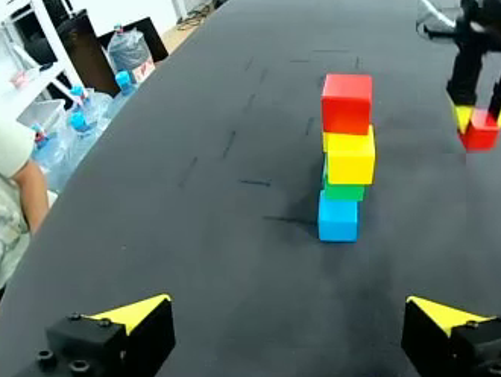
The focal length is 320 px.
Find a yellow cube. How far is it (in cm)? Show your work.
Pixel: (351, 154)
Edge pixels: (349, 134), (349, 184)
Apparent span = 184 - 134 = 50 px
True span ≈ 3.4 cm
Distance from the camera = focal length × true span / apparent span = 320 × 3.4 / 50 = 21.8 cm
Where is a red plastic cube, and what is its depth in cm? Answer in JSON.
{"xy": [478, 139], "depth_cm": 26.5}
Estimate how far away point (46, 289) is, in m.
0.254
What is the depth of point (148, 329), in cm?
8.6
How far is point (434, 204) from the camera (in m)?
0.269
